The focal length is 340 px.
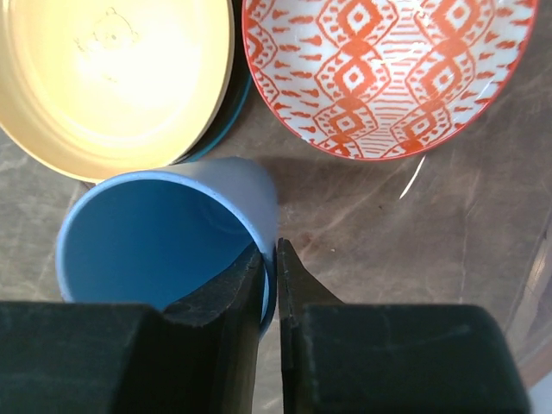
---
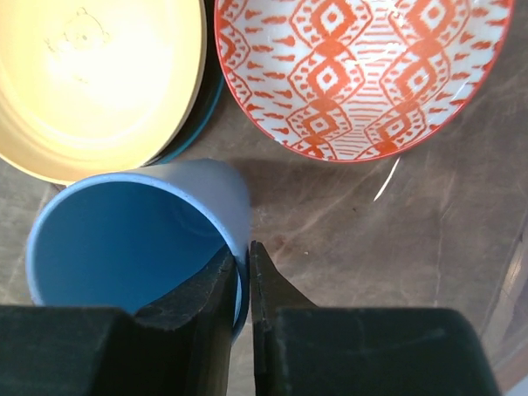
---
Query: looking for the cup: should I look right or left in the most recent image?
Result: Left.
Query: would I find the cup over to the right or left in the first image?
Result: Left.
